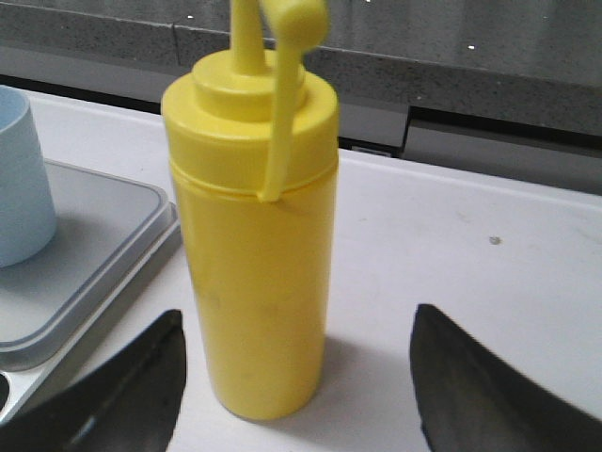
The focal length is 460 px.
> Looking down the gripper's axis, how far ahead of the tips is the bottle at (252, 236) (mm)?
48
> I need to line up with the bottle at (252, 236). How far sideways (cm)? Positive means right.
-1.9
